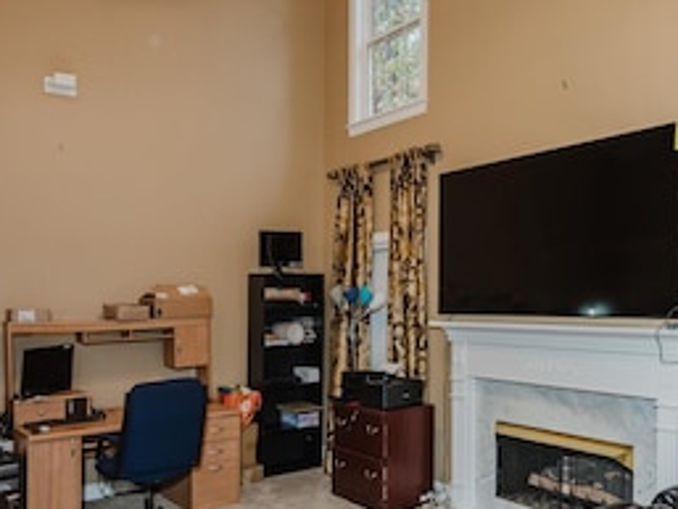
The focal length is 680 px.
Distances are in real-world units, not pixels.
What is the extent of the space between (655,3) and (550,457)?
3.00m

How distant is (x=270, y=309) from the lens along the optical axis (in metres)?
6.03

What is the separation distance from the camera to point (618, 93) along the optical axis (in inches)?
166

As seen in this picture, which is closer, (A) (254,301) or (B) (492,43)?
(B) (492,43)

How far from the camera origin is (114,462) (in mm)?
4249

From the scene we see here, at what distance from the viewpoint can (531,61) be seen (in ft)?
15.6

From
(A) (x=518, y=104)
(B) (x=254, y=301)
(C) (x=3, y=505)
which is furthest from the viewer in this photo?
(B) (x=254, y=301)

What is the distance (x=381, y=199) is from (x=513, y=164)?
1.58 meters

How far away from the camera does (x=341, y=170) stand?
639 cm

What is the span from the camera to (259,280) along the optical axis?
5950mm

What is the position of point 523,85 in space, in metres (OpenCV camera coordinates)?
(1.28, -1.15, 4.80)

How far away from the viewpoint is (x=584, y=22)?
14.5ft

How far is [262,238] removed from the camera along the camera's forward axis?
241 inches

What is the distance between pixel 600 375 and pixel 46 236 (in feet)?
13.3

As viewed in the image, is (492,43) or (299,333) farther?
(299,333)

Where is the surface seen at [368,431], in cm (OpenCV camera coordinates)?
(22, 135, 509)

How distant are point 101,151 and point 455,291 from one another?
2988 mm

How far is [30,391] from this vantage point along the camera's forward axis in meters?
4.85

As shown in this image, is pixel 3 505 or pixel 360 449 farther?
pixel 360 449

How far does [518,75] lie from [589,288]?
5.44ft

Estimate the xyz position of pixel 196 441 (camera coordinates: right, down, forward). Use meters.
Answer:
(-0.93, 1.24, 4.42)

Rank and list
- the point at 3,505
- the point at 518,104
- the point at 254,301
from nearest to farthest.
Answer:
the point at 3,505 → the point at 518,104 → the point at 254,301

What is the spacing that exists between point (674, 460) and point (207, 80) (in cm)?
465
